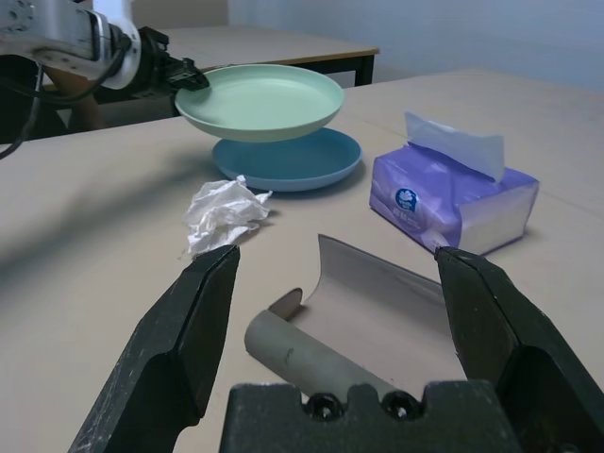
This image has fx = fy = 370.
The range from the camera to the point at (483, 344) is 9.0 centimetres.
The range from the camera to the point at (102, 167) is 48.1 centimetres.
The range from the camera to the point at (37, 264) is 31.2 centimetres.
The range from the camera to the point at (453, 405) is 5.8 centimetres.
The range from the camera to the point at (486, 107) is 75.6 centimetres.
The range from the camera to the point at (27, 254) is 32.3 centimetres.
